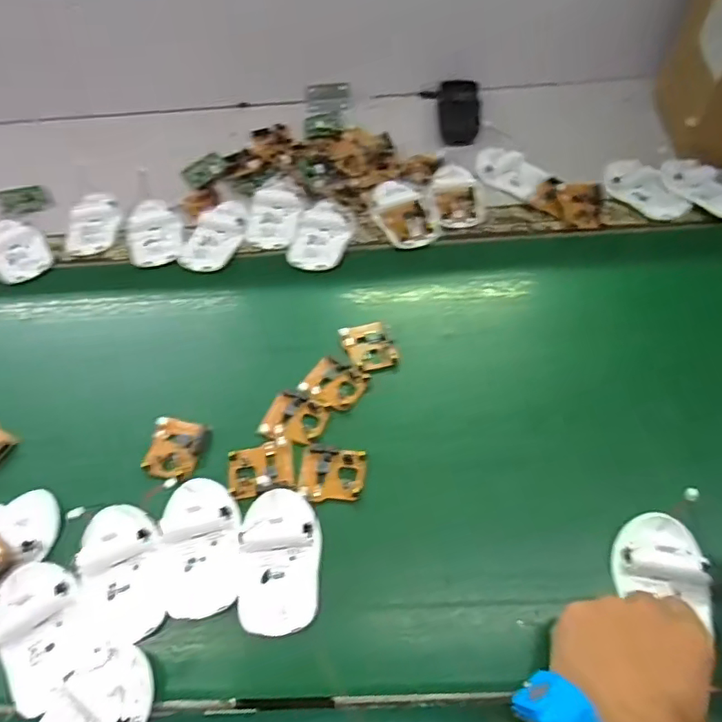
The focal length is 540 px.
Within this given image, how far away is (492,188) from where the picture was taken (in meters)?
0.602

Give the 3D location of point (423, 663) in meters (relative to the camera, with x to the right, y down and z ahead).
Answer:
(0.043, 0.210, 0.377)

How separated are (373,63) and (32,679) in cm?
76.2

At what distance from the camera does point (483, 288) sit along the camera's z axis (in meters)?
0.537

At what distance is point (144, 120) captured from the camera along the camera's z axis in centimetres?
71.4

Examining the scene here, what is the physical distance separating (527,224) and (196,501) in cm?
42.7

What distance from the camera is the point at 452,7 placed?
0.702m

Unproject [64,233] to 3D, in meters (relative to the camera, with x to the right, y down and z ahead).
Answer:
(-0.333, -0.143, 0.611)

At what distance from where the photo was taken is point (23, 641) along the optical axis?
14.67 inches

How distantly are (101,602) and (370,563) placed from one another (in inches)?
7.77

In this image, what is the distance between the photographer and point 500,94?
69.2 centimetres

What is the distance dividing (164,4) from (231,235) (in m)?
0.366

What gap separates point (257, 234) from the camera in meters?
0.587

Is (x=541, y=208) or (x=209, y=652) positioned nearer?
(x=209, y=652)

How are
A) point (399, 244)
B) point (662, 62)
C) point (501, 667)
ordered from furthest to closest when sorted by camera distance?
point (662, 62), point (399, 244), point (501, 667)

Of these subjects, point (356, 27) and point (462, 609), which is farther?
point (356, 27)

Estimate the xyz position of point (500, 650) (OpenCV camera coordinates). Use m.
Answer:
(0.093, 0.192, 0.361)

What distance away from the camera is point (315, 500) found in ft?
1.383

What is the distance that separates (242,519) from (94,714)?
146mm

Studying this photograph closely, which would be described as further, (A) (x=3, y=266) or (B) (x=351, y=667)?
(A) (x=3, y=266)

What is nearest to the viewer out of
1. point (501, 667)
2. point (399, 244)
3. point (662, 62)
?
point (501, 667)

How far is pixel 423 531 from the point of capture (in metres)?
0.436

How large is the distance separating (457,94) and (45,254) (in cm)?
53.2
